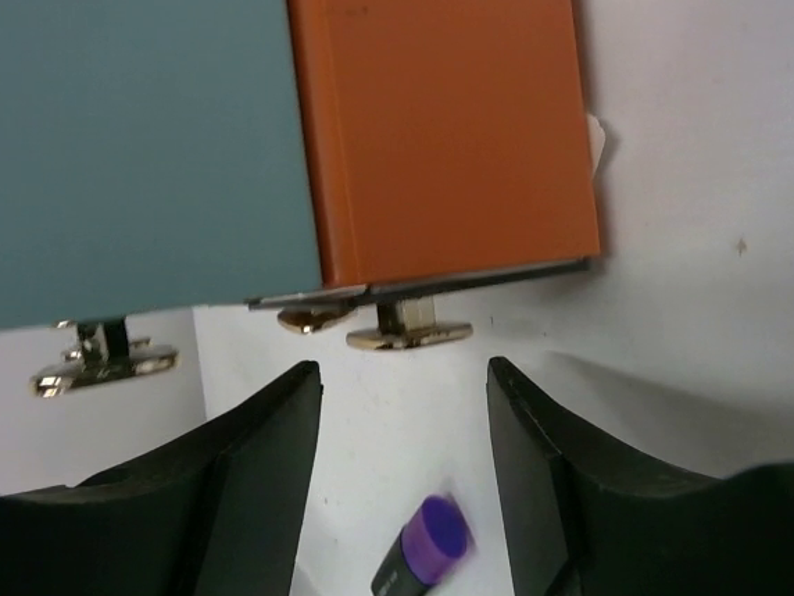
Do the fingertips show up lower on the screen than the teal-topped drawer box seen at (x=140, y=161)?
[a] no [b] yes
[b]
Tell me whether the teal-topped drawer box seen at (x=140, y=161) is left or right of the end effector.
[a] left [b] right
[a]
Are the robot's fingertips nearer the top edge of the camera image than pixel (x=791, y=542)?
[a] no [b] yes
[b]
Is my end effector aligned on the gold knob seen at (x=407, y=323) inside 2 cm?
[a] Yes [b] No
[a]
